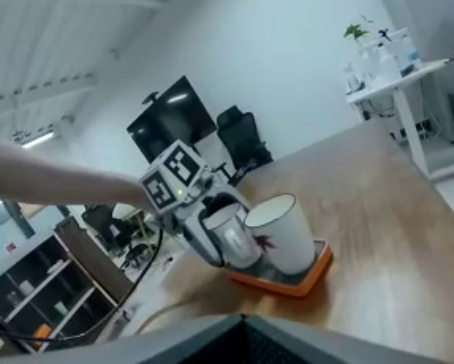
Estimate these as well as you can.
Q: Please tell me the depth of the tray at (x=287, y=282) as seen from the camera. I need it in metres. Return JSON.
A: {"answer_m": 0.29}
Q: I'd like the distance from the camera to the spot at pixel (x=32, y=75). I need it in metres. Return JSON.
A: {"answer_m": 2.58}
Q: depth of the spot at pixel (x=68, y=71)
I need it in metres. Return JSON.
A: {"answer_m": 3.11}
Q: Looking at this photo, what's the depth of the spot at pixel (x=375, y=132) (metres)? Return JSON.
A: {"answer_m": 0.67}
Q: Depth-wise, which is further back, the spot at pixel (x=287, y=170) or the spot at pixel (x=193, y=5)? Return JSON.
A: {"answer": "spot at pixel (x=193, y=5)"}
